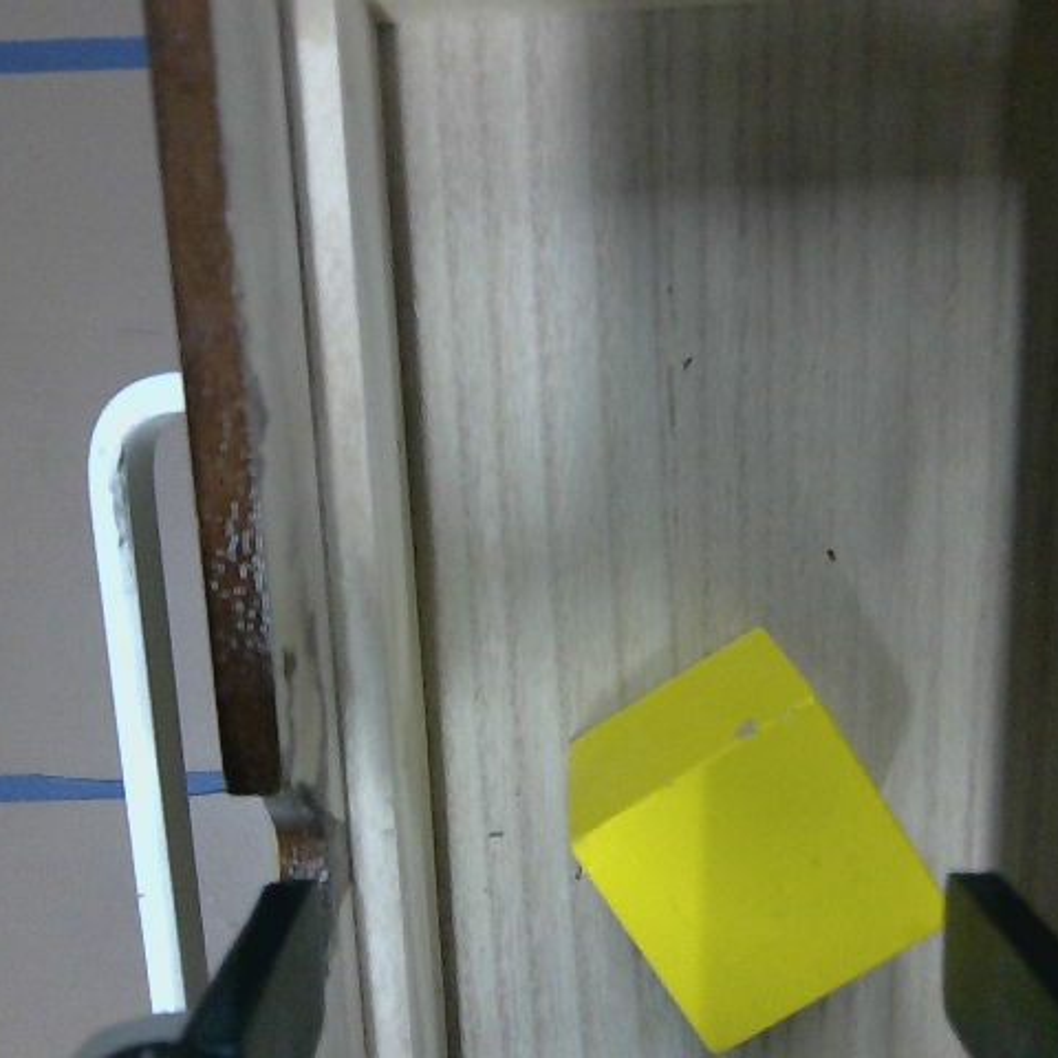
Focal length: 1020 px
Would you mind estimating how wide the yellow block is?
Maybe 5.3 cm.

